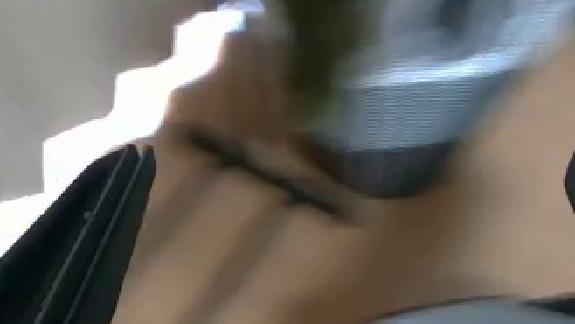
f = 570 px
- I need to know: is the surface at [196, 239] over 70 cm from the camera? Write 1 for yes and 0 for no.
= 1
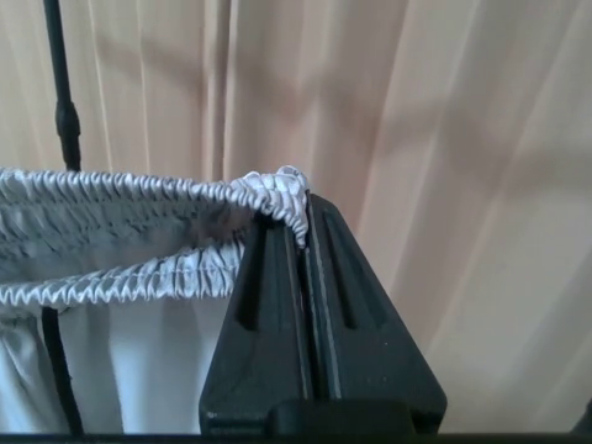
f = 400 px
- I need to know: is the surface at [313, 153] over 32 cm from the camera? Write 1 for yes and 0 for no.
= 1
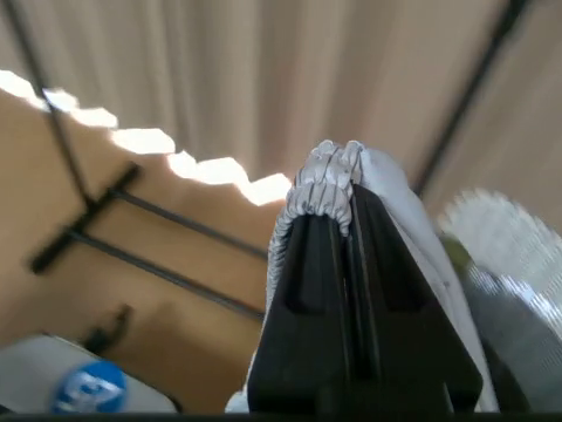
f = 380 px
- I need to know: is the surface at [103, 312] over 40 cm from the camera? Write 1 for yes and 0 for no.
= 1
